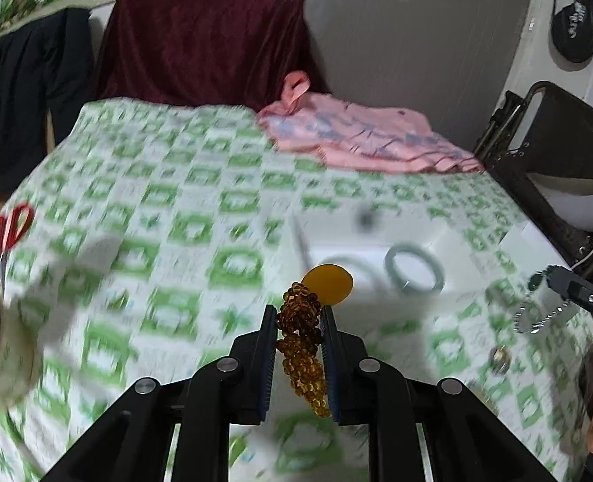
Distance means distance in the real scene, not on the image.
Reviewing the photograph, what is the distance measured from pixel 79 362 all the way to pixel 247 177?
275 mm

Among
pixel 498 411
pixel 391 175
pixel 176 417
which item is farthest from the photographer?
pixel 391 175

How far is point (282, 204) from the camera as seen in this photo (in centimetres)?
30.6

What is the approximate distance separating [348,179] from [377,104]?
1.708ft

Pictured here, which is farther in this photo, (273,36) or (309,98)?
(309,98)

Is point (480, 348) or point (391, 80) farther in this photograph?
point (391, 80)

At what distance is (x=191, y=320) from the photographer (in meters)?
0.186

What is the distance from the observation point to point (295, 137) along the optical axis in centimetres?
41.4

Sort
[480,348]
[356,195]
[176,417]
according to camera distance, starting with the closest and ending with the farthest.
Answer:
1. [176,417]
2. [480,348]
3. [356,195]

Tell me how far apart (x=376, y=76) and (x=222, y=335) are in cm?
79.5

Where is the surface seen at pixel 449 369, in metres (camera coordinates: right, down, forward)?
(0.133, 0.112, 0.189)

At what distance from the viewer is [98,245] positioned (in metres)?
0.213

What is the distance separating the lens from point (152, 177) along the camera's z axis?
0.301 m

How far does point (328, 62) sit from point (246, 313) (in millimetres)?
724

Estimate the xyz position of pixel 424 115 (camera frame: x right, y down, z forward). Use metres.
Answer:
(0.420, -0.418, 0.757)

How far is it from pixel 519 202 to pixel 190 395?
33.36 inches

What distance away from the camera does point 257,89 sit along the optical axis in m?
0.485

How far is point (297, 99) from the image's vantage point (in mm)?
502

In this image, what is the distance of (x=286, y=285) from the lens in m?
0.227

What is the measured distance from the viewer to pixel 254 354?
86 millimetres

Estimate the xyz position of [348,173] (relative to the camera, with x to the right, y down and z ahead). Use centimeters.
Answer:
(7.7, -10.0, 38.8)

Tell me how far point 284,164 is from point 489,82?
873mm

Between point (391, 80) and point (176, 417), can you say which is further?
point (391, 80)
